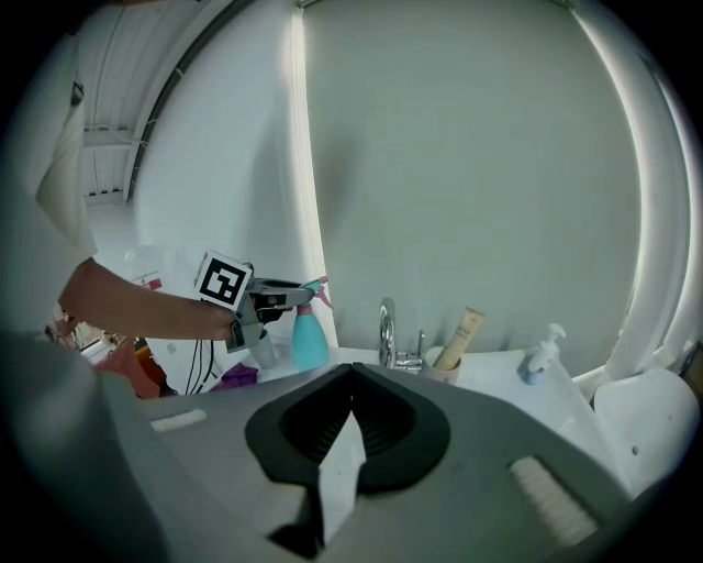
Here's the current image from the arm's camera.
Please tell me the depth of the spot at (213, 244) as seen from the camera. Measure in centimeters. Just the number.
60.0
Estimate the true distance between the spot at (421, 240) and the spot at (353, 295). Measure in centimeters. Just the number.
29.9
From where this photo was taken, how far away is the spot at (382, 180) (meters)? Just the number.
0.456
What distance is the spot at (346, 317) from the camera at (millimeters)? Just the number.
642
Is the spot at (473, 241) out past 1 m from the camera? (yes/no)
no
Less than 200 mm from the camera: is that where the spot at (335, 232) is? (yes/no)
no
